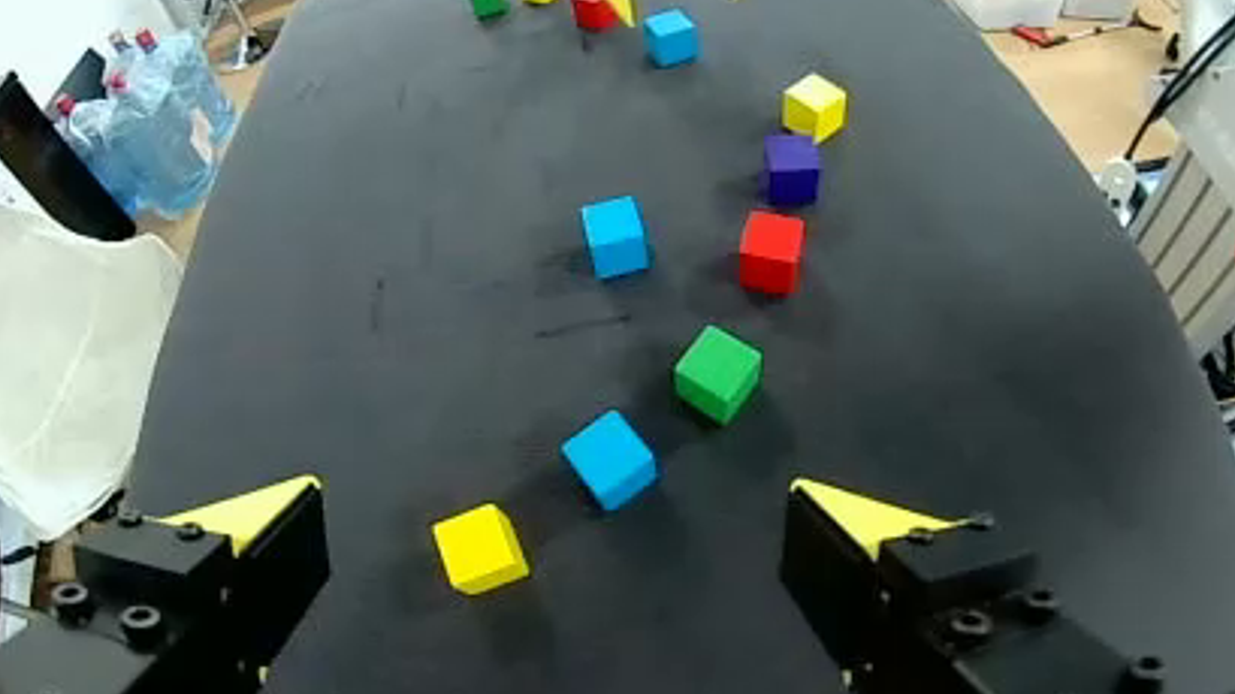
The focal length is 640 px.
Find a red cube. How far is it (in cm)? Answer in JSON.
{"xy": [774, 236], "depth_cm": 31.9}
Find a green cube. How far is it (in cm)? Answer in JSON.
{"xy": [720, 366], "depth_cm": 28.3}
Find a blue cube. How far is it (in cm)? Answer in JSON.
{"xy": [605, 454], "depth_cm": 26.9}
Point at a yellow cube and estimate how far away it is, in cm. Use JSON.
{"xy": [478, 544], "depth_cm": 25.3}
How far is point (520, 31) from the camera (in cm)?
55.0
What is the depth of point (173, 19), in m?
2.498
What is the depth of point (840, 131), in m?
0.396
